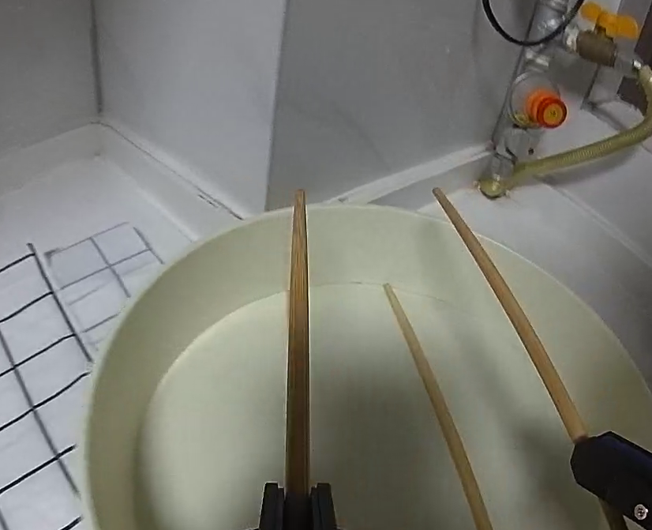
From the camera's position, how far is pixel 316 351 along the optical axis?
0.908ft

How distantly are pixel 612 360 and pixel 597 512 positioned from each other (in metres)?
0.090

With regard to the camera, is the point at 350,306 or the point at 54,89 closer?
the point at 350,306

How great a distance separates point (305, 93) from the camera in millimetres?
287

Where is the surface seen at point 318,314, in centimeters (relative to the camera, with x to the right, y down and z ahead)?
(-0.5, 3.1, 29.8)

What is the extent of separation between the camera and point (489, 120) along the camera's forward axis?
0.483 metres

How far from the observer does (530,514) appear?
0.714ft

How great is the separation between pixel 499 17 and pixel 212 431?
1.315 feet

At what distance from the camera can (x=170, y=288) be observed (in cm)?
23.8

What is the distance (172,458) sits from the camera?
0.700ft

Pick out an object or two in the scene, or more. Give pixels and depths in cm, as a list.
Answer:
- cream basin (107, 401): 18.5 cm
- chopsticks (298, 354): 14.8 cm

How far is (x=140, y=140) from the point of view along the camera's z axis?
414 millimetres

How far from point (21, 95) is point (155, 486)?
0.387 m

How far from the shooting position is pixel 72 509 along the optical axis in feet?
0.662

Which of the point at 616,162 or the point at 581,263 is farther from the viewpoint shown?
the point at 581,263

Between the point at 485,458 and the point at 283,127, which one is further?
the point at 283,127

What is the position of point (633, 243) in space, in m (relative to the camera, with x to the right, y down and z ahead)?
(0.318, -0.040, 0.433)

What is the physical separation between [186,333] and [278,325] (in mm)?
56
